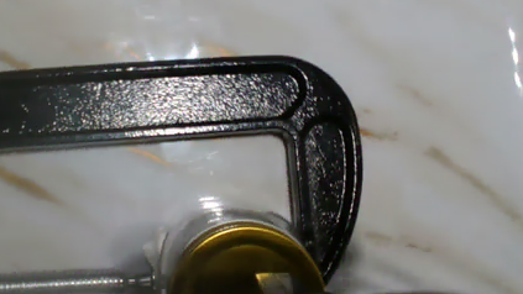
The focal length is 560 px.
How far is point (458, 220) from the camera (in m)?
0.346
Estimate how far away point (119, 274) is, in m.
0.322
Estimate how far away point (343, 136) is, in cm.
33.2
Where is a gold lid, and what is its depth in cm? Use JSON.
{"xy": [241, 250], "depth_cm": 24.9}
